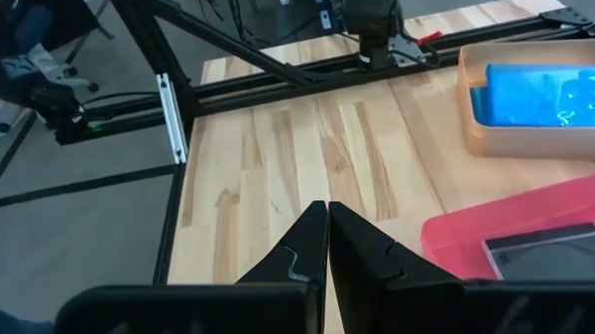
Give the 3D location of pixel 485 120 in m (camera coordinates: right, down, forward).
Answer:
(0.272, -0.068, 0.460)

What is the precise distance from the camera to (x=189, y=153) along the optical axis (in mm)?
570

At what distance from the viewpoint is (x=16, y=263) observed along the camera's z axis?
153.0 centimetres

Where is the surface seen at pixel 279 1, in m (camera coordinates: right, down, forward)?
(-0.125, -1.133, 2.189)

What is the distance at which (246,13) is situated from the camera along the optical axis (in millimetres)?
2241

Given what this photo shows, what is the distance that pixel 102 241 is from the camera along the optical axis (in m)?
1.515

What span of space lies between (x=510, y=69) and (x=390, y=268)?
0.565 metres

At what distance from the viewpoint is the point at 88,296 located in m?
0.034

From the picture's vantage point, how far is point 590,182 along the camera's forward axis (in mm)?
350

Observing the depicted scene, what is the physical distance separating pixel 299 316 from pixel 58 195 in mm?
2162

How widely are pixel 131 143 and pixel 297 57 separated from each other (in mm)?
1589

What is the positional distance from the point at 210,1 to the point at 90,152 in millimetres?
1158

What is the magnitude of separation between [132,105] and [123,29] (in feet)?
9.081

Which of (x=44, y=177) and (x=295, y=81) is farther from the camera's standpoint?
(x=44, y=177)

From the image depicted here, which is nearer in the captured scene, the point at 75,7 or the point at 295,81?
the point at 295,81

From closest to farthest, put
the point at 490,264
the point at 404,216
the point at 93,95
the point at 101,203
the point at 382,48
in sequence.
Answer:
1. the point at 490,264
2. the point at 404,216
3. the point at 382,48
4. the point at 101,203
5. the point at 93,95

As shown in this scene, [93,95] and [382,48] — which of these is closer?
[382,48]

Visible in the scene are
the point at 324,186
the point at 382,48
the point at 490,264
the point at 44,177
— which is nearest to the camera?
the point at 490,264

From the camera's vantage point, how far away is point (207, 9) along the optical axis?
5.176 ft

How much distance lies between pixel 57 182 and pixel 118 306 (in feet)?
7.340

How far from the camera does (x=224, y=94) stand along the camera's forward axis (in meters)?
0.635

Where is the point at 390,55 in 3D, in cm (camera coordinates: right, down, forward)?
(16.8, -20.3, 57.8)

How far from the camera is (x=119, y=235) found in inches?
59.90
